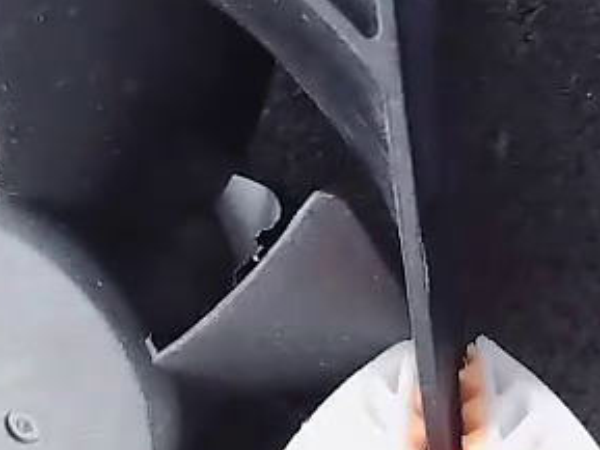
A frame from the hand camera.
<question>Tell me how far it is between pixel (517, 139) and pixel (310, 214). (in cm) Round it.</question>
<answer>approx 3 cm</answer>
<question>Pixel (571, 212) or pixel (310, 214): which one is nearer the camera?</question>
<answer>Pixel (310, 214), I think.</answer>
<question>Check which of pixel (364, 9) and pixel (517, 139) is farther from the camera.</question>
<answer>The more distant is pixel (517, 139).</answer>
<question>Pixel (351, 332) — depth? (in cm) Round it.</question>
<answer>The camera is 10 cm from pixel (351, 332).</answer>
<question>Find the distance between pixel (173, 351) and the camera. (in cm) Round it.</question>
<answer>About 10 cm.</answer>
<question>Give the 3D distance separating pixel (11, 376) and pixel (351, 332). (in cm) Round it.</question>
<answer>It's about 3 cm.</answer>
